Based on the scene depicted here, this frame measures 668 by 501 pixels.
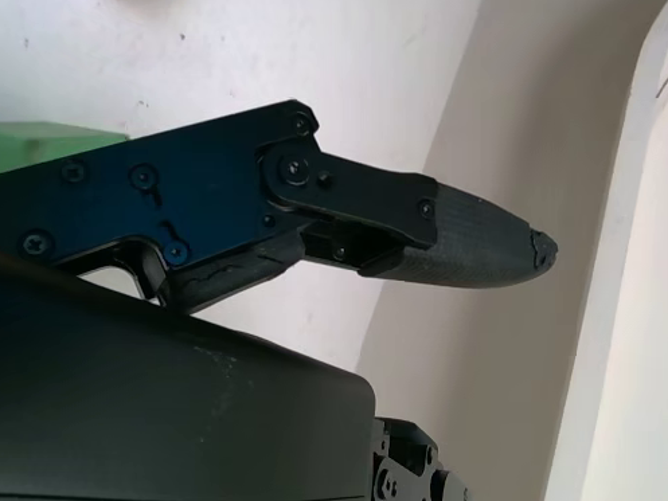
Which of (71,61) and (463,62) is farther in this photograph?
(463,62)

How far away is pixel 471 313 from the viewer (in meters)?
0.734

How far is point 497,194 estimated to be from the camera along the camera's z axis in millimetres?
791

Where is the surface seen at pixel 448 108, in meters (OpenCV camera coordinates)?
(0.176, -0.220, 0.817)

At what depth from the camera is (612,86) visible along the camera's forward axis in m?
0.854

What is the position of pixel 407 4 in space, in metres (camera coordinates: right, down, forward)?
(0.082, -0.273, 0.584)

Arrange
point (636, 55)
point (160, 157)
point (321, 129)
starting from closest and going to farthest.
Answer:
point (160, 157) < point (321, 129) < point (636, 55)

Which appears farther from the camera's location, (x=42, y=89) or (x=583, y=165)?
(x=583, y=165)

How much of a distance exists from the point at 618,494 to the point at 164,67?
0.796 metres

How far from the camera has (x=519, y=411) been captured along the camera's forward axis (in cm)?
69.2

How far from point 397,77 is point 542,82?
36.5 centimetres

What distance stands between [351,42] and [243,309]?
0.259 metres

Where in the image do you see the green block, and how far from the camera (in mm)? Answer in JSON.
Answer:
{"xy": [10, 149], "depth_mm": 175}

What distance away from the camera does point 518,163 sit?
2.651ft

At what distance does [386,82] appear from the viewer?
0.578 metres

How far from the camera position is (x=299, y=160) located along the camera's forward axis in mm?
90

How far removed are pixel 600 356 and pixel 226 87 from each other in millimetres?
556

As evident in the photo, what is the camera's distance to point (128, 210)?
0.258 feet
